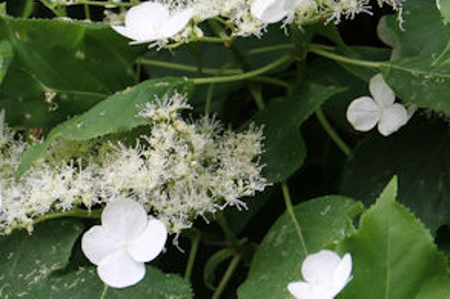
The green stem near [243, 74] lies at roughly 61.2 cm from the camera.
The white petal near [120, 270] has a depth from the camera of 54.7 cm.
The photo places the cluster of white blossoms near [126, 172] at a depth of 55.9 cm.
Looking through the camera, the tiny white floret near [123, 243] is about 55.2 cm away.
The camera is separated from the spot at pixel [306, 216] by 58.7 cm.
